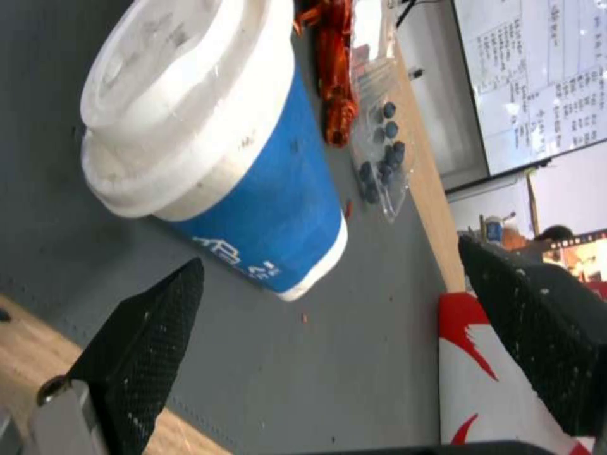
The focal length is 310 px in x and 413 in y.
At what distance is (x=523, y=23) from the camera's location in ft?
6.689

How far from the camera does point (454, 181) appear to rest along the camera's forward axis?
319.1cm

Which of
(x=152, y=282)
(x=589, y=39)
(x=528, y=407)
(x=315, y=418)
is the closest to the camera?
(x=152, y=282)

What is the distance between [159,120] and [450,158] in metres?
3.387

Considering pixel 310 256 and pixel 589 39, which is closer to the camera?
pixel 310 256

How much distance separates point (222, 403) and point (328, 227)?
0.283 feet

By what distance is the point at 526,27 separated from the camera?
2048 millimetres

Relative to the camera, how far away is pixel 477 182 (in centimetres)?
293.0

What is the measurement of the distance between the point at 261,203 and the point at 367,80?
0.975 feet

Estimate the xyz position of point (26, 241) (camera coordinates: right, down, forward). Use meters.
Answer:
(-0.094, 0.003, 0.103)

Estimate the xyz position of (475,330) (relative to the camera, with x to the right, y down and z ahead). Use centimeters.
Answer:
(28.1, 12.5, 49.7)

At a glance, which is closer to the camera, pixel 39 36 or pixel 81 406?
pixel 81 406

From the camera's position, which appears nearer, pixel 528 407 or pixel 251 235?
pixel 251 235

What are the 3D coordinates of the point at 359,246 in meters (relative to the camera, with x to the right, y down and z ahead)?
(0.060, 0.014, 0.325)

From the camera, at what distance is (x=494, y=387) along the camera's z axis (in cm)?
44.4

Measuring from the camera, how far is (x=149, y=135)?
0.084m

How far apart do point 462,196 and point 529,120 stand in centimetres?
72.6

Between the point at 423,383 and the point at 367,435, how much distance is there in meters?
0.189

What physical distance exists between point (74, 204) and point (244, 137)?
0.250ft

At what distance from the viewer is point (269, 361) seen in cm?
18.9

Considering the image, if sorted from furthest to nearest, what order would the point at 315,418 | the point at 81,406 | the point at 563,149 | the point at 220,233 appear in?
the point at 563,149 → the point at 315,418 → the point at 220,233 → the point at 81,406

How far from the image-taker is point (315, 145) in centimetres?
13.0

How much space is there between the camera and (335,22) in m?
0.275
